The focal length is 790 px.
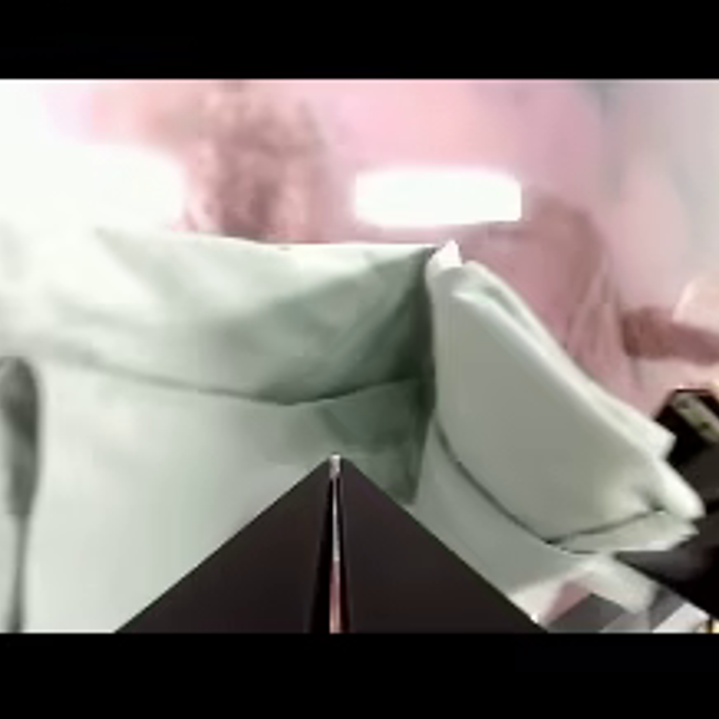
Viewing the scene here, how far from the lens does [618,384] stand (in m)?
0.76

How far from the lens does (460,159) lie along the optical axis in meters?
0.57

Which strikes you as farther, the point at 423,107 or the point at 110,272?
the point at 423,107

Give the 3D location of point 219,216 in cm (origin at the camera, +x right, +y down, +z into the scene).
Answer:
(-7.6, -7.8, 42.7)

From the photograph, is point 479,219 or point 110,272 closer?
point 110,272

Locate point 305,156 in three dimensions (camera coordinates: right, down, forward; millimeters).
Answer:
(-32, -120, 470)

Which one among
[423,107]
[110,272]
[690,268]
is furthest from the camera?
[690,268]

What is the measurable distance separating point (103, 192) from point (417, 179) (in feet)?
0.77

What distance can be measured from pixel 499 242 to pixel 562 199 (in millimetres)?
97

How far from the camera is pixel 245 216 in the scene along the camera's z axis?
0.44 m

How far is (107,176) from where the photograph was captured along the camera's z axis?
0.38 m

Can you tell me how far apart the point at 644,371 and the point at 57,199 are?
60.9 centimetres

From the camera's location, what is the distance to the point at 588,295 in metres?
0.71

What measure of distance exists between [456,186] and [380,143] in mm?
80

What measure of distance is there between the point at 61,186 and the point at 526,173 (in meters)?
0.39

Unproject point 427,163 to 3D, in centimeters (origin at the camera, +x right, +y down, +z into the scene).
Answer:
(4.6, -13.5, 54.8)

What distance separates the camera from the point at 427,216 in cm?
54.8

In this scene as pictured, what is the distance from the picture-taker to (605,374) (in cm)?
73.7

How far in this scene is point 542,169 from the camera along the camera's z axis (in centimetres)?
64.6

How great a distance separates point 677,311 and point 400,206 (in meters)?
0.44

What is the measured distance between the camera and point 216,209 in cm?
42.5

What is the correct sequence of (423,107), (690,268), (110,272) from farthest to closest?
(690,268) > (423,107) > (110,272)

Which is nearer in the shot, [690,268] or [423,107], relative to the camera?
[423,107]
